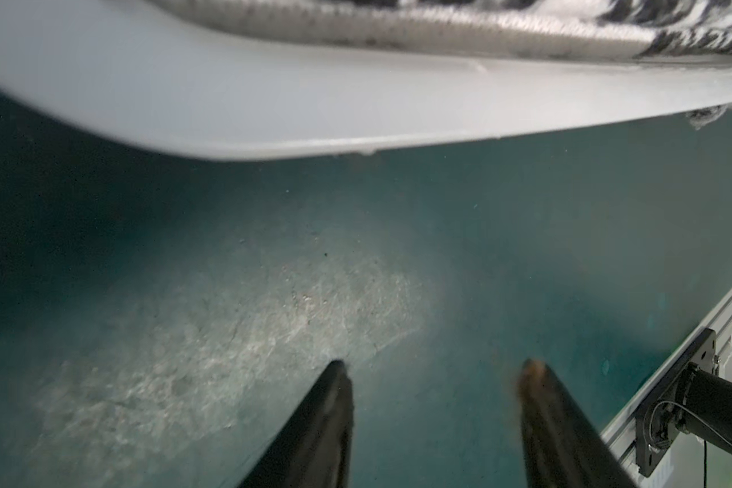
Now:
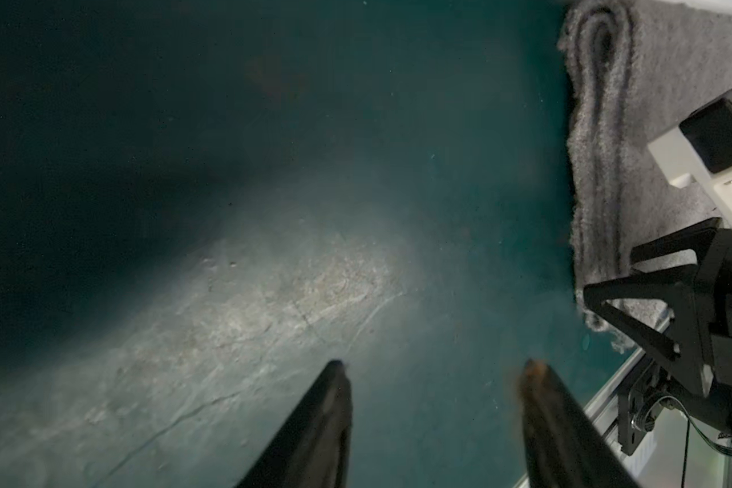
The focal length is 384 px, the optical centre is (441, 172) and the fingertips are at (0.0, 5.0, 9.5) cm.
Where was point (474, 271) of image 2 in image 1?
[508, 303]
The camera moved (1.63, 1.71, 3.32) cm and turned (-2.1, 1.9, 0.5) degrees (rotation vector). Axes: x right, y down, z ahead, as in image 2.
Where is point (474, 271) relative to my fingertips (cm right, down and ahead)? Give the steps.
In image 1: (508, 303)
Lens distortion: small
Corrected for the turn = (508, 303) rotated by (2.1, -1.9, -0.5) degrees = (495, 286)
Shift in x = 495 - 474 = 21 px
Pixels from centre = 495 - 441 = 54 px
Depth = (focal length * move right - pixels from centre * move ahead) / shift = (384 * 1.63 - 54 * 3.32) / 21 = (625.92 - 179.28) / 21 = 446.64 / 21 = 21.3 cm
Right of the camera ~ 1.8 cm
Down from the camera ~ 5.2 cm
From the fingertips = (right, down, depth) - fingertips = (1.8, 5.2, 21.3) - (0.0, 5.0, 9.5) = (1.8, 0.2, 11.8) cm
Is that point where the fingertips would close? no
